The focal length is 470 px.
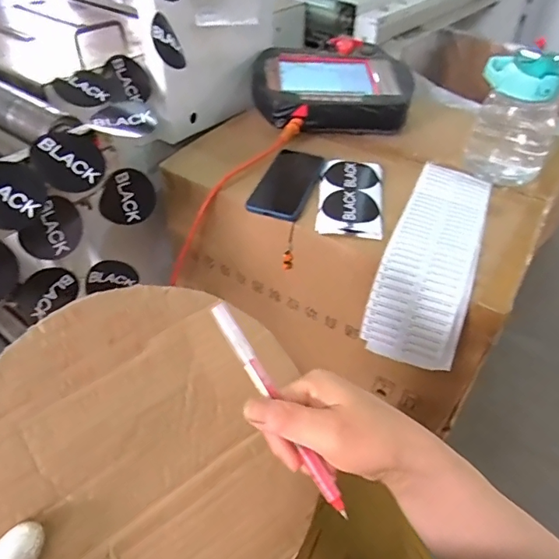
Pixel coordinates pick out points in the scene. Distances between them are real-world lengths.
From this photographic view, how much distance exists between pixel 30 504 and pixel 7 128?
0.489 meters

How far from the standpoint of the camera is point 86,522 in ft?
0.965

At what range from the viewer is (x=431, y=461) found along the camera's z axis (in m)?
0.299

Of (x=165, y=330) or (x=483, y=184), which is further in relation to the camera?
(x=483, y=184)

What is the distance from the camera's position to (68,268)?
60.5cm

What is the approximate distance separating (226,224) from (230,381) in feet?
1.335

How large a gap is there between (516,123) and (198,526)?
2.346ft

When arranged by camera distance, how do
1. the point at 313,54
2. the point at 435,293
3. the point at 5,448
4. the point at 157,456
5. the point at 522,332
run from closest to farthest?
the point at 5,448, the point at 157,456, the point at 435,293, the point at 313,54, the point at 522,332

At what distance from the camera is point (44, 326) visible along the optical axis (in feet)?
0.993

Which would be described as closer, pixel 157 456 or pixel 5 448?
pixel 5 448

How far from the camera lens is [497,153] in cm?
75.1

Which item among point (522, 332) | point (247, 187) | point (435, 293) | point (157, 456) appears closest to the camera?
point (157, 456)

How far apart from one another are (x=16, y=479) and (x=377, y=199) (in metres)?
0.548

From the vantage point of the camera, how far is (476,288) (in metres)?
0.565

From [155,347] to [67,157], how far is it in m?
0.299

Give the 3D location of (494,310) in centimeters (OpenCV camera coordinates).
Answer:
(25.1, 3.6, 54.8)

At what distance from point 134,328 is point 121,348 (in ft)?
0.054

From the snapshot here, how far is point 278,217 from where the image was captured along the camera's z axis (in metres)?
0.653

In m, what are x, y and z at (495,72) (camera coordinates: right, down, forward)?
(0.309, -0.297, 0.671)

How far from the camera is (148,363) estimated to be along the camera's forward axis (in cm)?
32.8

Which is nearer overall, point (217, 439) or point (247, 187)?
point (217, 439)

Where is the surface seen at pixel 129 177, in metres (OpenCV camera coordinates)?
(-0.198, -0.134, 0.619)

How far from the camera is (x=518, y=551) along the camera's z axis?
31.4 centimetres
